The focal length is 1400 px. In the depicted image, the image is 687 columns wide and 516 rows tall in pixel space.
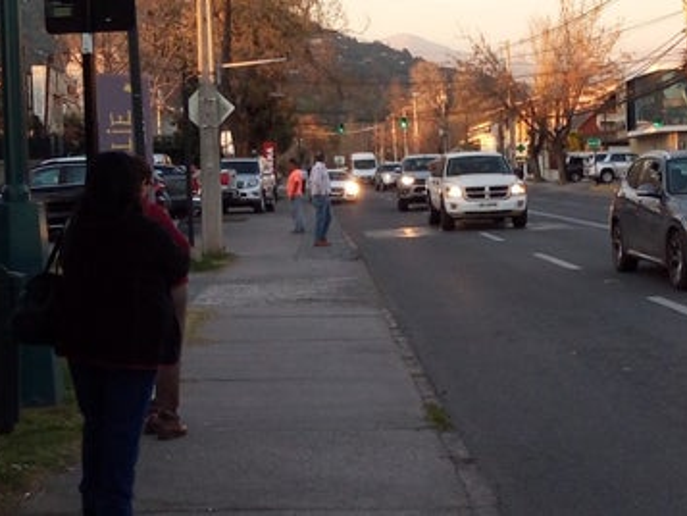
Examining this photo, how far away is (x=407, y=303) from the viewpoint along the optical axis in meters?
15.6

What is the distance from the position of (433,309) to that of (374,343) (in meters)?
2.96

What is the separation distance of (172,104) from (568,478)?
48874 millimetres

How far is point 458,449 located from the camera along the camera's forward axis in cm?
770

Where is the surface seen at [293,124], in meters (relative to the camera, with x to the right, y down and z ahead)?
(-2.66, -7.17, 75.36)

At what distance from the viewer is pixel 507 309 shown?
1449 cm

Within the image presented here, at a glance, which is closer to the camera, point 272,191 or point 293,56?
point 272,191

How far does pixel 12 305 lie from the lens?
650cm

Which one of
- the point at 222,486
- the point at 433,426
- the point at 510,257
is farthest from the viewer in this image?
the point at 510,257

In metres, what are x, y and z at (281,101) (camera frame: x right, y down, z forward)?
(-2.96, -7.60, 68.11)

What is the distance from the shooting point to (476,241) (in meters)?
26.1

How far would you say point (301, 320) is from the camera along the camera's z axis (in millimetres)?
13779

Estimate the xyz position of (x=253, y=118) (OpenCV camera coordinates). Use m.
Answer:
(-4.29, -6.65, 67.16)

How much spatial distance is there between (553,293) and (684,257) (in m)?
1.58

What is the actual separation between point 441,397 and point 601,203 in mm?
36724

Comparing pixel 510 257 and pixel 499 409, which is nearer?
pixel 499 409

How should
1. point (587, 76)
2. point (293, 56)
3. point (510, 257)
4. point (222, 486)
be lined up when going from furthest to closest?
point (587, 76) > point (293, 56) > point (510, 257) > point (222, 486)

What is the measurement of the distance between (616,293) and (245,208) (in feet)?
110

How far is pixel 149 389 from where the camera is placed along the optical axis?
5.55 m

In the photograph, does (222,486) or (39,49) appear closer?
(222,486)

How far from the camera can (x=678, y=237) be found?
1524cm

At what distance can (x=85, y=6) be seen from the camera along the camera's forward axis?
8463mm

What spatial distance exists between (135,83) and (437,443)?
9.66 metres
